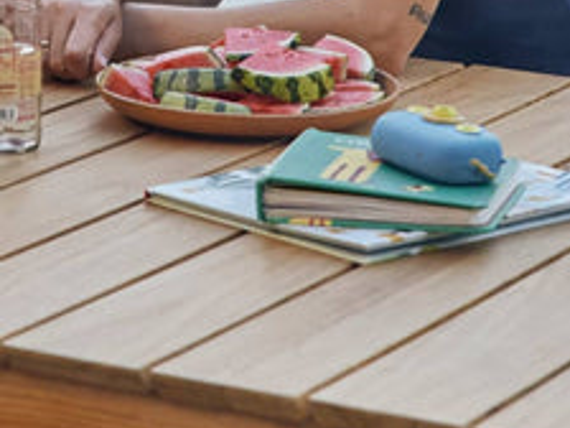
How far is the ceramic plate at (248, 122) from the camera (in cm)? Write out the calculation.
Edges: (102, 97), (397, 99)
Actual span ≈ 25.7 cm
Span in the image = √((397 - 102)² + (99 - 97)²) = 295 px
Focal length ≈ 3060 px
Distance = focal length × actual span / span in the image = 3060 × 25.7 / 295 = 266.6 cm
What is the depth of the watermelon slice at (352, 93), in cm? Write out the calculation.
Edges: (314, 105), (384, 95)
Actual span ≈ 6.4 cm
Span in the image = √((384 - 314)² + (105 - 95)²) = 71 px
Distance = focal length × actual span / span in the image = 3060 × 6.4 / 71 = 275.8 cm
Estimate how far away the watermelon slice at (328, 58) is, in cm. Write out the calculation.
Edges: (300, 46), (345, 81)
Actual span ≈ 5.2 cm
Span in the image = √((345 - 300)² + (81 - 46)²) = 57 px
Distance = focal length × actual span / span in the image = 3060 × 5.2 / 57 = 279.2 cm
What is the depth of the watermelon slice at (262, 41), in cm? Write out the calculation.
Edges: (219, 45), (298, 41)
Actual span ≈ 7.3 cm
Span in the image = √((298 - 219)² + (45 - 41)²) = 79 px
Distance = focal length × actual span / span in the image = 3060 × 7.3 / 79 = 282.8 cm
